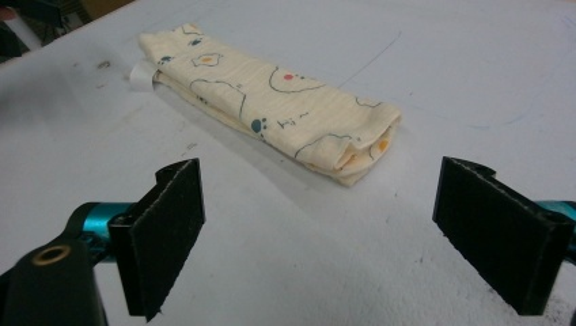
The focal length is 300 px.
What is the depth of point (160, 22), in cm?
43.9
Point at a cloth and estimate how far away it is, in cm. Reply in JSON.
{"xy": [326, 127], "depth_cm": 20.4}
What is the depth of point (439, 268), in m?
0.15
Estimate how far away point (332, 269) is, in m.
0.16
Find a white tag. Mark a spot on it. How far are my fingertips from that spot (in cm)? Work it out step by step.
Where the fingertips would meet: pixel (311, 179), depth ≈ 11.2 cm
White tag: pixel (144, 69), depth ≈ 31.5 cm
Forward = object depth − fingertip depth = 31.5 − 11.2 = 20.3 cm
Right of the fingertips ≈ -16.2 cm
Down from the fingertips ≈ -10.6 cm
Straight-line distance = √(forward² + right² + down²) = √(20.3² + (-16.2)² + (-10.6)²) = 28.1 cm
